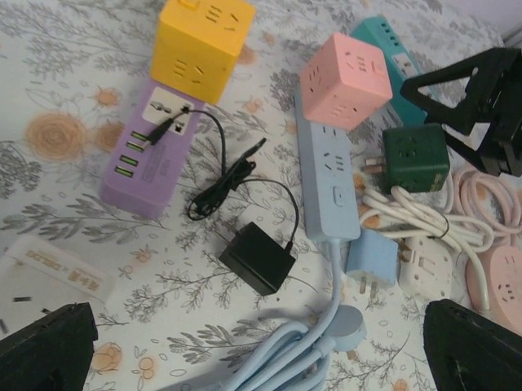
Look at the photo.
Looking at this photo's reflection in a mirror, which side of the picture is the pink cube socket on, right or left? Left
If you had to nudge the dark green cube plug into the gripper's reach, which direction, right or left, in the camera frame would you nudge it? Left
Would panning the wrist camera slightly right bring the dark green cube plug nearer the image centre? Yes
